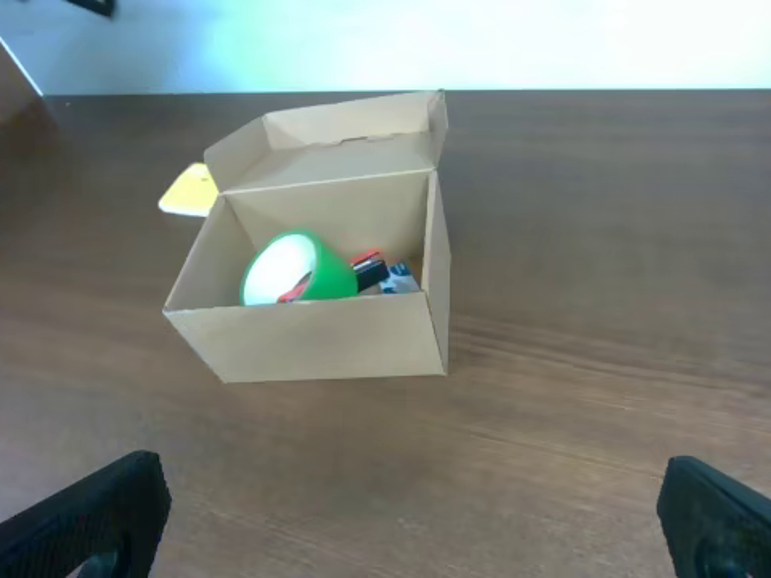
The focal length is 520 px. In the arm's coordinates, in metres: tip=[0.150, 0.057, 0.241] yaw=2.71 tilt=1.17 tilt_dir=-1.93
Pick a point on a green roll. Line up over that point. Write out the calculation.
Green roll: at (296, 268)
Going straight down, the gripper lands: below the picture
Offset right in the picture ≈ -0.130 m
Offset up in the picture ≈ 0.251 m
Picture right, in the arm's axes = (cos(yaw), sin(yaw)) = (cos(2.71), sin(2.71)) = (-0.908, 0.418)
Picture up, in the arm's axes = (-sin(yaw), cos(yaw)) = (-0.418, -0.908)
Move = offset right × picture right + offset up × picture up = -0.130 × (-0.908, 0.418) + 0.251 × (-0.418, -0.908) = (0.013, -0.282) m
Target = tip + move = (0.150, 0.057) + (0.013, -0.282) = (0.163, -0.225) m
Length of the move = √(0.013² + (-0.282)²) = 0.282 m
Lined up before the move (within 0.02 m)? 0.282 ≥ 0.02, so no
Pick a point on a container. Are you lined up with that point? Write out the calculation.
Container: at (314, 334)
Going straight down, the gripper lands: below the picture
Offset right in the picture ≈ -0.109 m
Offset up in the picture ≈ 0.188 m
Picture right, in the arm's axes = (cos(yaw), sin(yaw)) = (cos(2.71), sin(2.71)) = (-0.908, 0.418)
Picture up, in the arm's axes = (-sin(yaw), cos(yaw)) = (-0.418, -0.908)
Move = offset right × picture right + offset up × picture up = -0.109 × (-0.908, 0.418) + 0.188 × (-0.418, -0.908) = (0.020, -0.216) m
Target = tip + move = (0.150, 0.057) + (0.020, -0.216) = (0.170, -0.159) m
Length of the move = √(0.020² + (-0.216)²) = 0.217 m
Lined up (within 0.02 m)? 0.217 ≥ 0.02, so no
